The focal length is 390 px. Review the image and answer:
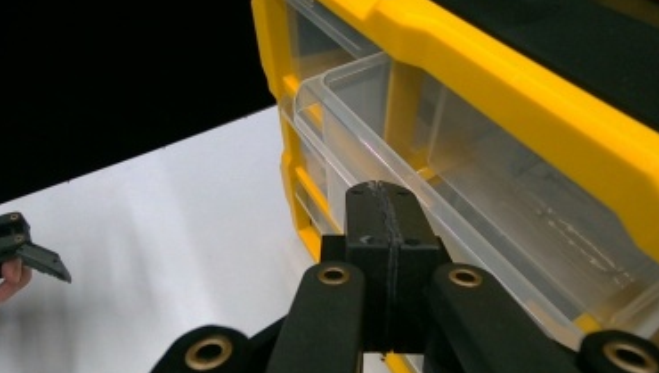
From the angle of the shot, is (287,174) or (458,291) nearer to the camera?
(458,291)

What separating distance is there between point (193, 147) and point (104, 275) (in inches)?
8.01

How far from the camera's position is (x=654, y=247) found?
3.39 inches

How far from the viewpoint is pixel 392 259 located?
8.2 centimetres

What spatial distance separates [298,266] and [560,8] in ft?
1.14

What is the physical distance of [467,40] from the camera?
0.12 meters

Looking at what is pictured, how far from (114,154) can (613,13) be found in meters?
1.10

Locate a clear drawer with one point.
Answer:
(458, 165)

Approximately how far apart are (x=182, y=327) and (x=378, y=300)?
357 mm

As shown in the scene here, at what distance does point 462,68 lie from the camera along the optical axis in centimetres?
12.0

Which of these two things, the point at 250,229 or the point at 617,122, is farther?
the point at 250,229

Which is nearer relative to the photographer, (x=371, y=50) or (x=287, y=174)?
(x=371, y=50)

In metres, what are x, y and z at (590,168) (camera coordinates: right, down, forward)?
(0.065, -0.004, 0.095)

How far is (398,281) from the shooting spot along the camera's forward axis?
8.3 centimetres

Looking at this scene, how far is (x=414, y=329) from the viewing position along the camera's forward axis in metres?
0.09

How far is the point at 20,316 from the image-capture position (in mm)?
397

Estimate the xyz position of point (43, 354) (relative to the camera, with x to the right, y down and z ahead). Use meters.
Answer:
(-0.271, 0.159, 0.372)

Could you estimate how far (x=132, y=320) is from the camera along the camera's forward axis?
391 millimetres
